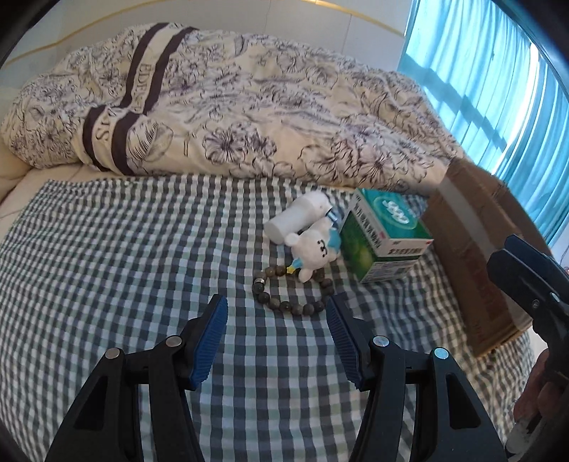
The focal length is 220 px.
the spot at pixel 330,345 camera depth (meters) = 0.19
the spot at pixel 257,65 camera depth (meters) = 0.46
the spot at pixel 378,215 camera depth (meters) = 0.22
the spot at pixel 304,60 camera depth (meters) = 0.46
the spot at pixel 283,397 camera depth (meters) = 0.15
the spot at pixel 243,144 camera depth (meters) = 0.32
